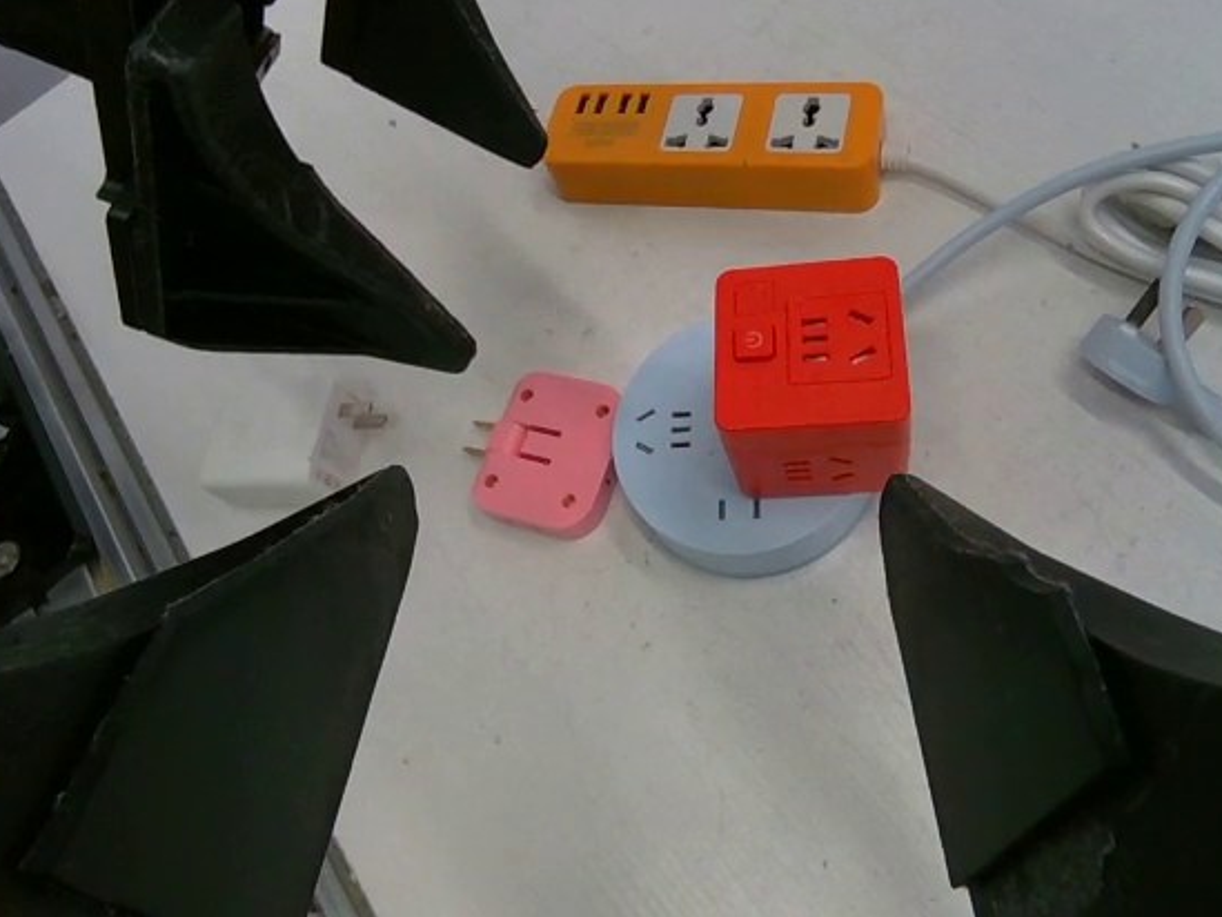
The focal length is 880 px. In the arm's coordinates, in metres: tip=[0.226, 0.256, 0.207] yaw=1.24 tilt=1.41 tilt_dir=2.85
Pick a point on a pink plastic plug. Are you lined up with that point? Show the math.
Pink plastic plug: at (544, 479)
Going straight down, the gripper lands at: (786, 703)
Error right in the image ≈ -0.092 m
Error up in the image ≈ 0.087 m
Image right, in the arm's axes = (cos(yaw), sin(yaw)) = (cos(1.24), sin(1.24)) = (0.325, 0.946)
Image up, in the arm's axes = (-sin(yaw), cos(yaw)) = (-0.946, 0.325)
Move = error right · image right + error up · image up = -0.092 · (0.325, 0.946) + 0.087 · (-0.946, 0.325) = (-0.112, -0.059) m
Goal = tip + move = (0.226, 0.256) + (-0.112, -0.059) = (0.114, 0.197) m
Distance to move = √((-0.112)² + (-0.059)²) = 0.127 m
Lined up (within 0.02 m)? 0.127 ≥ 0.02, so no
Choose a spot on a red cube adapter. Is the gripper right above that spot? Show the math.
Red cube adapter: at (811, 341)
Going straight down, the gripper lands at: (786, 703)
Error right in the image ≈ 0.023 m
Error up in the image ≈ 0.093 m
Image right, in the arm's axes = (cos(yaw), sin(yaw)) = (cos(1.24), sin(1.24)) = (0.325, 0.946)
Image up, in the arm's axes = (-sin(yaw), cos(yaw)) = (-0.946, 0.325)
Move = error right · image right + error up · image up = 0.023 · (0.325, 0.946) + 0.093 · (-0.946, 0.325) = (-0.081, 0.052) m
Goal = tip + move = (0.226, 0.256) + (-0.081, 0.052) = (0.145, 0.308) m
Distance to move = √((-0.081)² + 0.052²) = 0.096 m
Lined up (within 0.02 m)? 0.096 ≥ 0.02, so no
